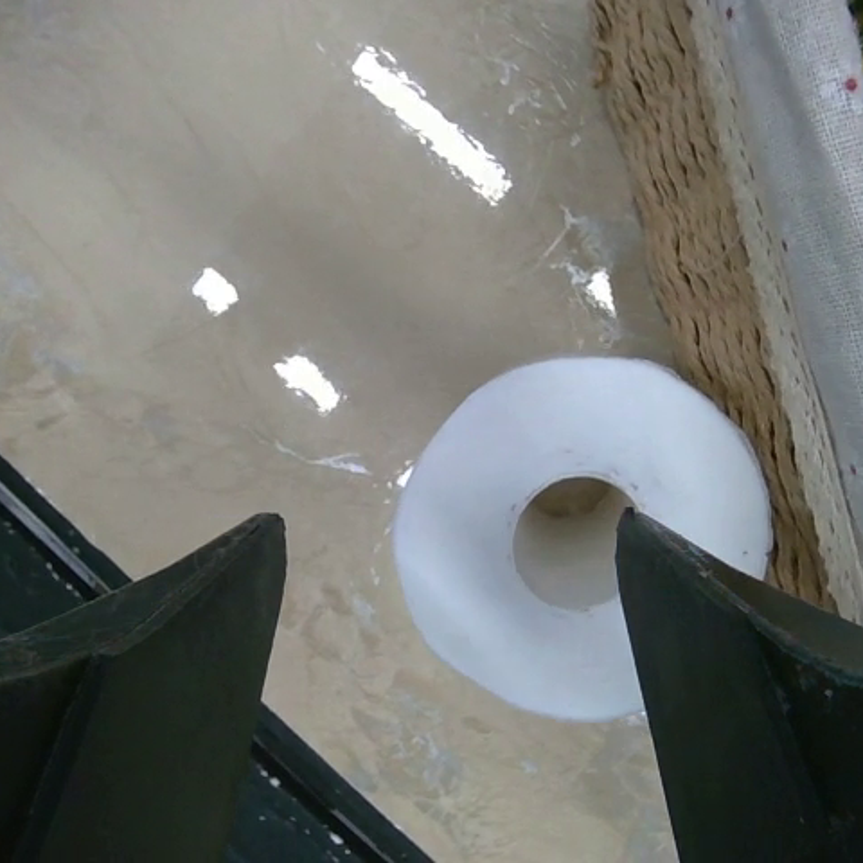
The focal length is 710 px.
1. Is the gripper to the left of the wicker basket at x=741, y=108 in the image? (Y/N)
Y
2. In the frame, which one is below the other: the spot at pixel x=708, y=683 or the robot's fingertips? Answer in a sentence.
In the frame, the spot at pixel x=708, y=683 is below the robot's fingertips.
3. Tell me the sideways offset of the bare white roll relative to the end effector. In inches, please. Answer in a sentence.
The lateral move that lines the hand up with the bare white roll is 1.8 inches right.
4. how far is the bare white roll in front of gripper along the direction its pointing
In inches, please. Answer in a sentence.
The fingertips would draw even with the bare white roll after a forward move of 1.9 inches.
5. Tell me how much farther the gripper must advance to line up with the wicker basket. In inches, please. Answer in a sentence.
Along the tool axis, the wicker basket sits beyond the tool tip by 2.6 inches.
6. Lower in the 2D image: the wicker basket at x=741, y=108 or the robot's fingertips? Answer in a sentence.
The robot's fingertips are lower in the 2D image.
